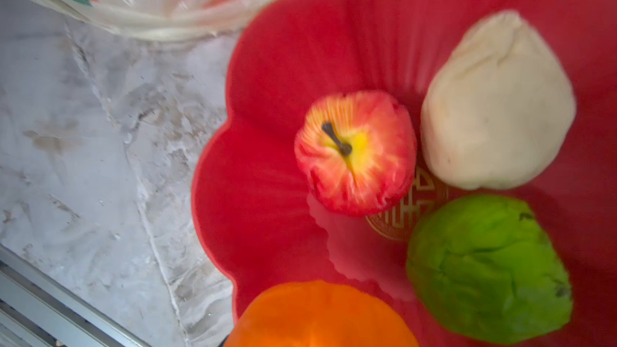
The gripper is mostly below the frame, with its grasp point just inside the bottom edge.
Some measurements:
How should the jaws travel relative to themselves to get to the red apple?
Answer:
17 mm to the right, 64 mm up and 54 mm forward
